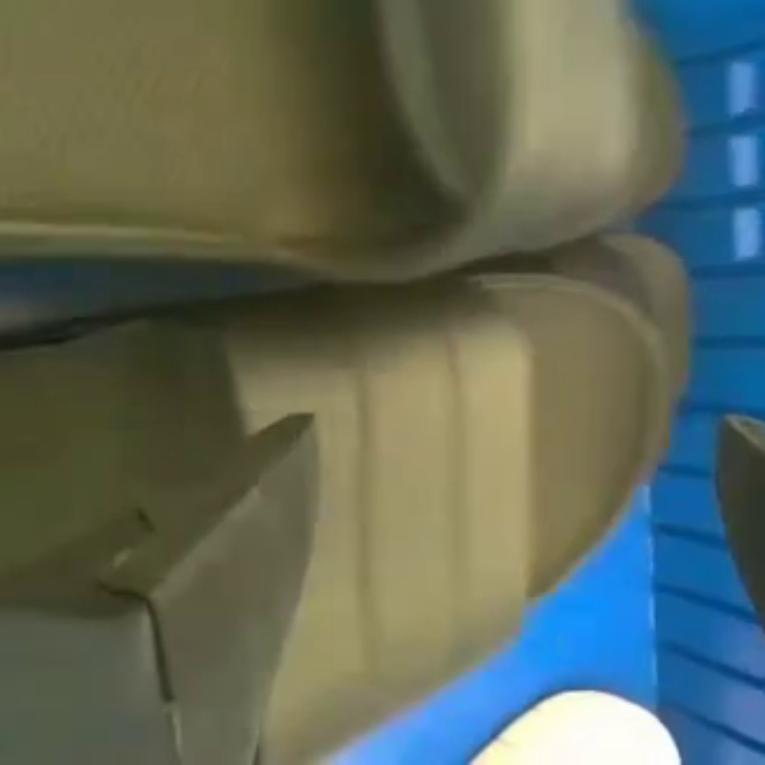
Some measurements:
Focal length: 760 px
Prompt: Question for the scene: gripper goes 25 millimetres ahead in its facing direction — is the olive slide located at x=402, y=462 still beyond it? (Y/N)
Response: Y

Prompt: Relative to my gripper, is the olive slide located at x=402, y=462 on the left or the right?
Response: Left

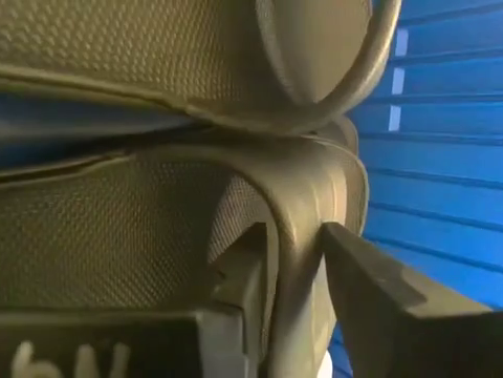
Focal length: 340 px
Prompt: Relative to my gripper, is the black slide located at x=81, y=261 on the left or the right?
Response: Left

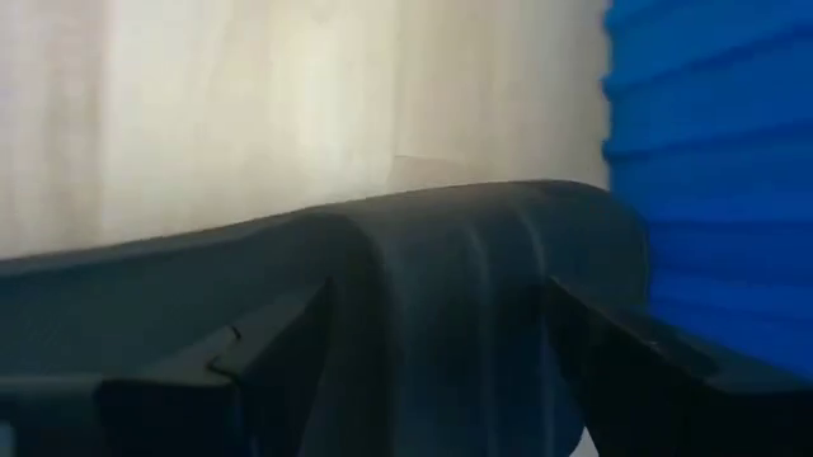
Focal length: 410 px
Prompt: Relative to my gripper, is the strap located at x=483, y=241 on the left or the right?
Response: Right

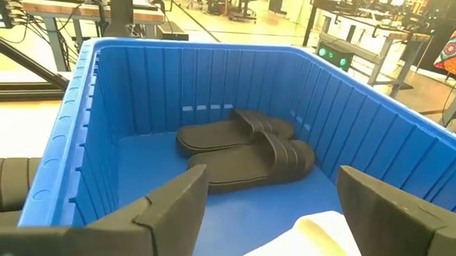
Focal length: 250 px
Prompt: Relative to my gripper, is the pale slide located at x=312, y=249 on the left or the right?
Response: Right

